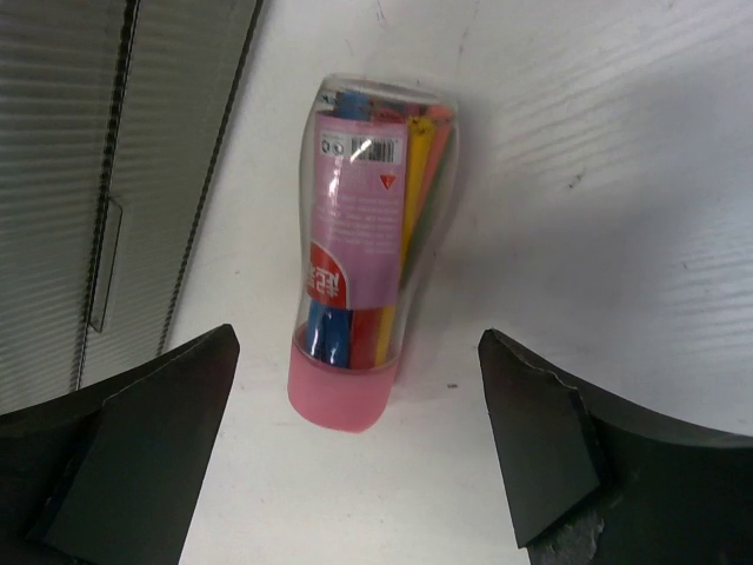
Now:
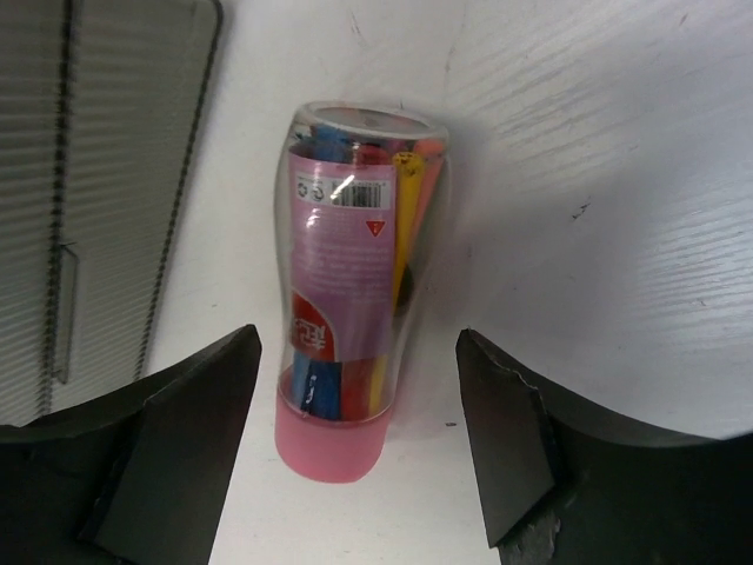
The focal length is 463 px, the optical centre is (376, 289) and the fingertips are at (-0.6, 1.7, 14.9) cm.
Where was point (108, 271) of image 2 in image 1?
[146, 228]
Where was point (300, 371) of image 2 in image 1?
[314, 318]
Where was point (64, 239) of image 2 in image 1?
[111, 191]
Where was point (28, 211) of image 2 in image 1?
[84, 160]
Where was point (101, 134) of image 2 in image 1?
[150, 95]
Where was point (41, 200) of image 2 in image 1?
[94, 151]
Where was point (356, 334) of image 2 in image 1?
[367, 283]
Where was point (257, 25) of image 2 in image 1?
[292, 7]
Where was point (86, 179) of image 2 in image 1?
[135, 136]
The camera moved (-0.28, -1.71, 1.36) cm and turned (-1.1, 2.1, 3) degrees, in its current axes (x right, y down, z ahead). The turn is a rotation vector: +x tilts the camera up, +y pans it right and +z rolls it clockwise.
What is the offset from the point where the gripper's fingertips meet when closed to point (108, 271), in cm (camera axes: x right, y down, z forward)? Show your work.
Match in image 1: (146, 228)
Lens distortion: small
With the camera's turn undone = (146, 228) rotated by (1.1, -2.1, -3) degrees = (121, 231)
Parallax in y = 231 - 271 = -40 px
Pixels from centre = 231 - 289 = -58 px
Depth = (focal length * move down - pixels from centre * move ahead) / parallax = (463 * (-1.71) - (-58) * 1.36) / (-40) = (-791.73 - (-78.88)) / (-40) = -712.85 / (-40) = 17.8 cm
Right of the camera = (x - centre x) * depth / focal length = (108 - 376) * 17.8 / 463 = -10.3 cm
Down from the camera = (y - centre y) * depth / focal length = (271 - 289) * 17.8 / 463 = -0.7 cm
Offset = (right, down, depth) - fingertips = (-10.3, -0.7, 17.8) - (-0.6, 1.7, 14.9) = (-9.7, -2.4, 2.9) cm
Is that point where the fingertips would close? no
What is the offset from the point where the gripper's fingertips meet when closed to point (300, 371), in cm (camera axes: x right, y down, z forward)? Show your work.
Match in image 1: (314, 318)
Lens distortion: small
With the camera's turn undone = (314, 318) rotated by (1.1, -2.1, -3) degrees = (298, 313)
Parallax in y = 313 - 371 = -58 px
Pixels from centre = 313 - 289 = 24 px
Depth = (focal length * move down - pixels from centre * move ahead) / parallax = (463 * (-1.71) - 24 * 1.36) / (-58) = (-791.73 - 32.64) / (-58) = -824.37 / (-58) = 14.2 cm
Right of the camera = (x - centre x) * depth / focal length = (300 - 376) * 14.2 / 463 = -2.3 cm
Down from the camera = (y - centre y) * depth / focal length = (371 - 289) * 14.2 / 463 = 2.5 cm
Offset = (right, down, depth) - fingertips = (-2.3, 2.5, 14.2) - (-0.6, 1.7, 14.9) = (-1.7, 0.8, -0.7) cm
Is that point where the fingertips would close? yes
